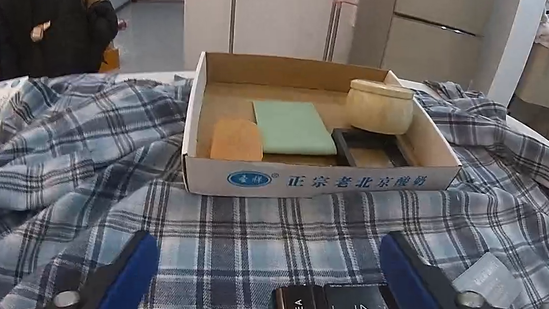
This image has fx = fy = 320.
**Should someone behind the camera, looking the same way, grab the cream jar with their left or right hand to avoid reaching across their body?**
right

**Would the part of the black tray at (375, 154) be in the half of this photo touching the neighbouring image if the neighbour went on the right?**
yes

